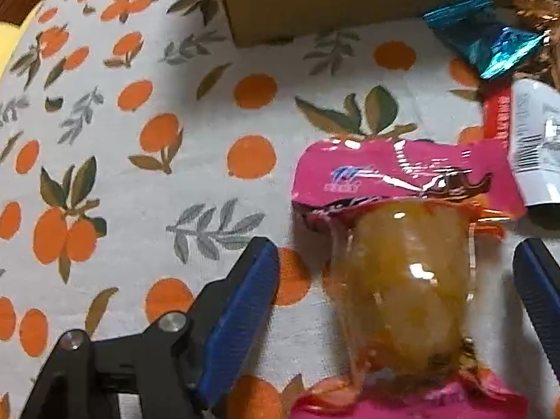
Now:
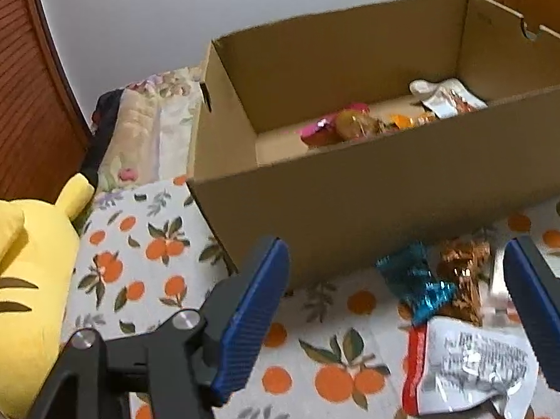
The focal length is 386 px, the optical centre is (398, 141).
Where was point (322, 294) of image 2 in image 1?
[338, 43]
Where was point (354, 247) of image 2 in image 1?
out of view
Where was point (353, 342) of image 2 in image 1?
[381, 105]
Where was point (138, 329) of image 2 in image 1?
[66, 103]
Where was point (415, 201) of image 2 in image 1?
out of view
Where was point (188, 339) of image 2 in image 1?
on the gripper
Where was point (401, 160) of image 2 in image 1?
out of view
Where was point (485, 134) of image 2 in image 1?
out of view
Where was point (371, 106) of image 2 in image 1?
out of view
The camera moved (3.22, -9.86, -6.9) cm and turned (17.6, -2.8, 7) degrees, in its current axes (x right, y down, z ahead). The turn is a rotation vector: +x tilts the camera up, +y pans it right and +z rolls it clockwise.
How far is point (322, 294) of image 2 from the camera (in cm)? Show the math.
In image 1: (338, 43)
Lens distortion: too large to triangulate
Depth: about 25.9 cm
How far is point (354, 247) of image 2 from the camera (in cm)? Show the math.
In image 1: out of view, so can't triangulate
Depth: about 25.5 cm
